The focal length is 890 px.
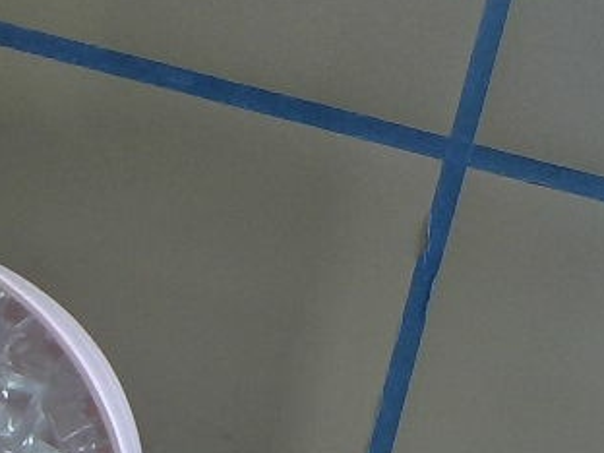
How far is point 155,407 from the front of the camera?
38.7 centimetres

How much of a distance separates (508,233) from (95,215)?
174 millimetres

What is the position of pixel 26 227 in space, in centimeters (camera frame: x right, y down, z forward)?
(-11.5, 0.0, 39.3)

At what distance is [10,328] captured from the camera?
1.109ft

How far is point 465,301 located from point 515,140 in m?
0.071

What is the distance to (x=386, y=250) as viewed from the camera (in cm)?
37.5

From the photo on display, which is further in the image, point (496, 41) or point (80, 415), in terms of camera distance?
point (496, 41)

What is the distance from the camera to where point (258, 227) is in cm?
38.1

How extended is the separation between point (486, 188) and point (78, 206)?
17.2 centimetres

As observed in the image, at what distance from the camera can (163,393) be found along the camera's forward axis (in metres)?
0.386

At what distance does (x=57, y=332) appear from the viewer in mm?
294

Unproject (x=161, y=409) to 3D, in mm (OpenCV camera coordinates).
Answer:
(-58, 76, 386)

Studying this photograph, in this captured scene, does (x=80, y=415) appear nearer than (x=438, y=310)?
Yes

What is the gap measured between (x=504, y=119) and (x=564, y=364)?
10.6cm

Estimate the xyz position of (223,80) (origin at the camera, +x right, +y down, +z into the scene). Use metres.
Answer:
(-0.033, -0.062, 0.382)

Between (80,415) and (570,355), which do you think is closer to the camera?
(80,415)

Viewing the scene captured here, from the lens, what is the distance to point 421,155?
37.3 centimetres

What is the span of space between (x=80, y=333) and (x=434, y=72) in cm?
17.4

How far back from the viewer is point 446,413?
0.373 meters

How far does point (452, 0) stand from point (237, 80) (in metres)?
0.097

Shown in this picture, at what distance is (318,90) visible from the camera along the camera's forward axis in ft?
1.239
